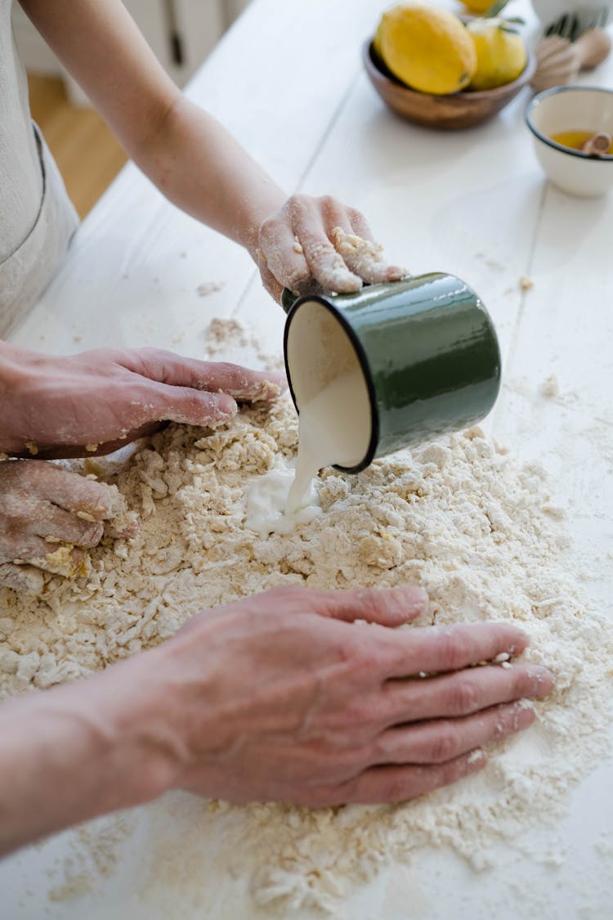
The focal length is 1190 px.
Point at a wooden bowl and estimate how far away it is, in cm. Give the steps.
Position in the image: (441, 105)
Opposite edges: (375, 88), (507, 103)
Apparent size = sqrt((507 - 375)^2 + (103 - 88)^2) = 133 px
Actual size: about 10.7 cm
Distance = focal length * actual size / apparent size = 1190 * 10.7 / 133 = 95.7 cm
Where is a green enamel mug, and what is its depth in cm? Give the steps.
Position in the image: (397, 357)
Opposite edges: (285, 340), (500, 374)
Apparent size = sqrt((500 - 285)^2 + (374 - 340)^2) = 218 px
Actual size: about 10.9 cm
Distance = focal length * actual size / apparent size = 1190 * 10.9 / 218 = 59.5 cm
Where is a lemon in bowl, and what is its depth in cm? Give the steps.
Position in the image: (496, 53)
Opposite edges: (494, 19), (498, 86)
Apparent size = sqrt((498 - 494)^2 + (86 - 19)^2) = 67 px
Actual size: about 5.2 cm
Distance = focal length * actual size / apparent size = 1190 * 5.2 / 67 = 92.4 cm
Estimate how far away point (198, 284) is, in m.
0.854
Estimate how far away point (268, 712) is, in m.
0.551
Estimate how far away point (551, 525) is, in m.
0.692
